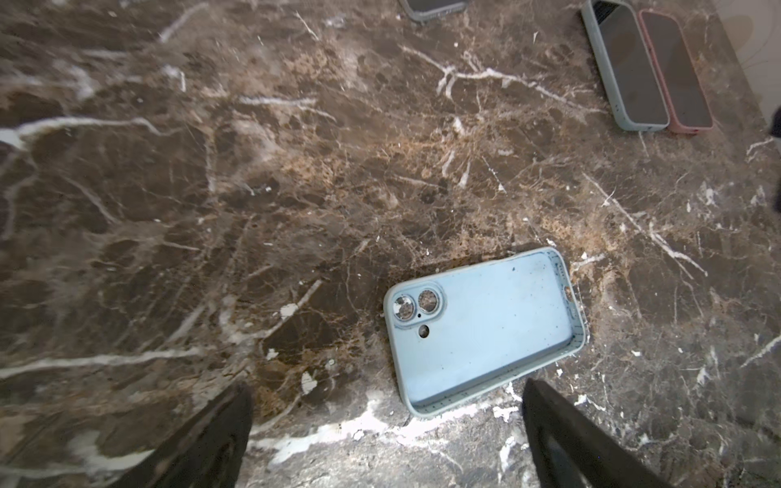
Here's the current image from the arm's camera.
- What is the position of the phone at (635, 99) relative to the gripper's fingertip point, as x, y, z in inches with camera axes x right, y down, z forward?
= 10.4, -7.6, 7.6
